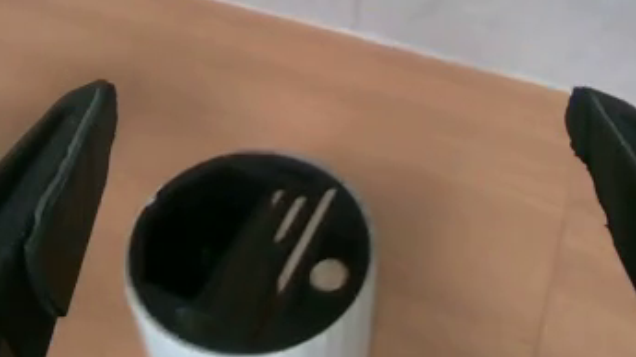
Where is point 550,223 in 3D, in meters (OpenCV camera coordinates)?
(0.225, 0.043, 0.596)

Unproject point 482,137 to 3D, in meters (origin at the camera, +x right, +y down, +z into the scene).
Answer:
(0.183, -0.047, 0.678)

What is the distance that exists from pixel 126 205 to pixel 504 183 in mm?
387

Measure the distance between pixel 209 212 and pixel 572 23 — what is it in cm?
43.8

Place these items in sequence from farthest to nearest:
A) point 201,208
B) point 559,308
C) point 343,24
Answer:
point 343,24 > point 559,308 > point 201,208

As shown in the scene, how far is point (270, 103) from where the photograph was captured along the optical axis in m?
0.724

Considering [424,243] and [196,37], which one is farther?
[196,37]

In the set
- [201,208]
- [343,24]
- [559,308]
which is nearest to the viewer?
[201,208]

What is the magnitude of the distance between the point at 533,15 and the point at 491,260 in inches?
10.19

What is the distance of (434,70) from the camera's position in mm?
741

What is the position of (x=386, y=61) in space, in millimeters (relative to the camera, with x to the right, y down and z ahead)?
(86, -149, 758)

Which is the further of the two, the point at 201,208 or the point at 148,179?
the point at 148,179

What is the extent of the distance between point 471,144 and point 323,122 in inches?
6.61

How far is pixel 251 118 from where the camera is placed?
2.316 ft

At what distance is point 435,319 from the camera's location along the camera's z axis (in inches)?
20.78

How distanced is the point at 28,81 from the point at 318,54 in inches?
14.99

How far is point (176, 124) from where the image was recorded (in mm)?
703

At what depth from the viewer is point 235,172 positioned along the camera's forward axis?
380 mm

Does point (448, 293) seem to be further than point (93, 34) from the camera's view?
No

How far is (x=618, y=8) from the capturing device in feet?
1.891

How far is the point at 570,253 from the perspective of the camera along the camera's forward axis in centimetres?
57.3

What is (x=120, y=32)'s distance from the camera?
2.754 feet

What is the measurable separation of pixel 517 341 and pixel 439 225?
128 mm
